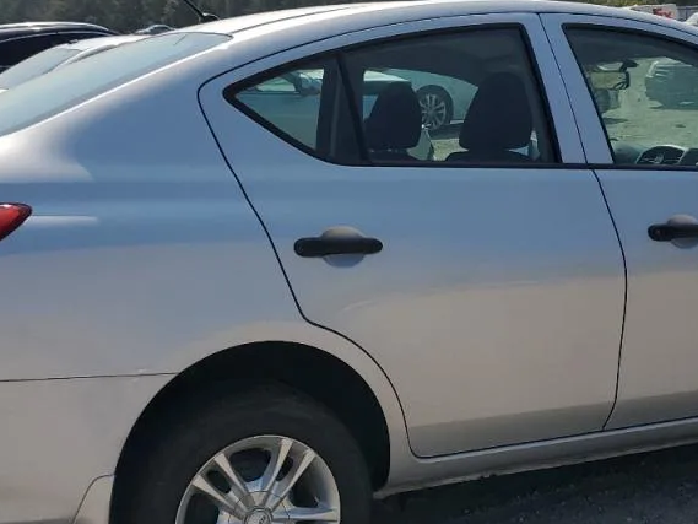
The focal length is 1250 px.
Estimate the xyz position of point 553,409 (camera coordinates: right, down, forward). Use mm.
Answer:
(635, 457, 3847)

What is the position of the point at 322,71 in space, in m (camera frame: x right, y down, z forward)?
(-0.08, -0.55, 3.64)

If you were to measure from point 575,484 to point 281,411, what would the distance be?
1.65 m

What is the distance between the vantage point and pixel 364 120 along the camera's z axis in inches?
144

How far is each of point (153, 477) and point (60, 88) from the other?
127 centimetres

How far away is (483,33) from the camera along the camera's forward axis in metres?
3.99

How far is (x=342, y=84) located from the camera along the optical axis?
367 cm

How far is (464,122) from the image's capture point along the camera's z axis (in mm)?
3886

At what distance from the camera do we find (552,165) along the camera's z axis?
12.8ft

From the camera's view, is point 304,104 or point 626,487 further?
point 626,487

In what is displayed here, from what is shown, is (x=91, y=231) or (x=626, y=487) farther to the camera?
(x=626, y=487)

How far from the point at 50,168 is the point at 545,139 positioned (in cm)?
155

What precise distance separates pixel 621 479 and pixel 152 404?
2084mm

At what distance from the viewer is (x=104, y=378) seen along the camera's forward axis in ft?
10.3

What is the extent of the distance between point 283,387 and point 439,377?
0.48 m

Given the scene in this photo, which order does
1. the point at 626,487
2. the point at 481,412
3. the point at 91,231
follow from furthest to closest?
the point at 626,487 → the point at 481,412 → the point at 91,231

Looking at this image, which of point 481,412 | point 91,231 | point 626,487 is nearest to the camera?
point 91,231

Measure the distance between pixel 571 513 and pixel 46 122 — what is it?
2.24 metres

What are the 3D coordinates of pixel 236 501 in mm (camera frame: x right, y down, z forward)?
(-307, 650, 3365)

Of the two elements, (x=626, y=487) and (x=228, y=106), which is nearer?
(x=228, y=106)

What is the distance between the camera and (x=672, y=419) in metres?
4.13

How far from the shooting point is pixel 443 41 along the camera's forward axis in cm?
391

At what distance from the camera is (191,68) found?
3.52m
